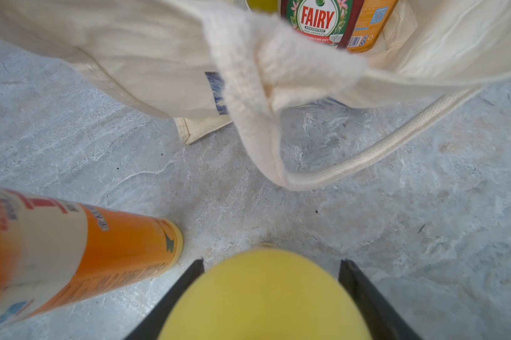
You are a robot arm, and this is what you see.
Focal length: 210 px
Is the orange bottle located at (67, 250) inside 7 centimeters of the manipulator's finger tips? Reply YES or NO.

NO

